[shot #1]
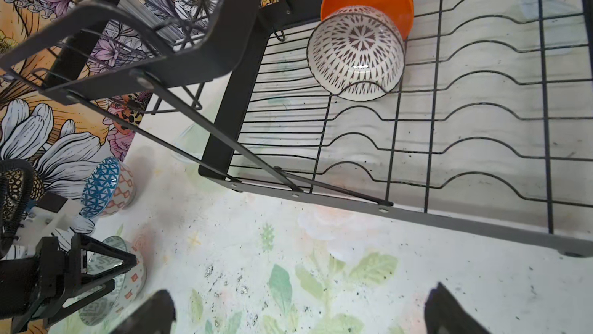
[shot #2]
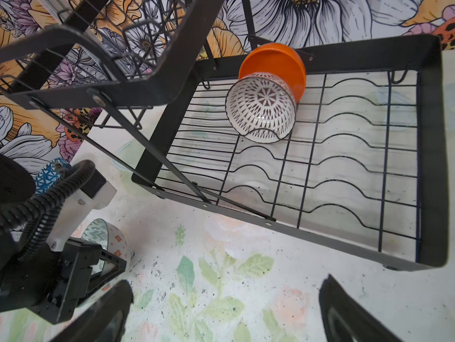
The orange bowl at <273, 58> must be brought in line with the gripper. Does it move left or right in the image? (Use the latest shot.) left
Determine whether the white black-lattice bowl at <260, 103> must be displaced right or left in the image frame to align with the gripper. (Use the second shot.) left
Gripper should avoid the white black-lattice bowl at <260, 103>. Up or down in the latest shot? down
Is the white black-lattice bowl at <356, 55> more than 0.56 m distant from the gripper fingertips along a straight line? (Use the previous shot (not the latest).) no
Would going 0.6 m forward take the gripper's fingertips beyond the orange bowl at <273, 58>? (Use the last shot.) yes
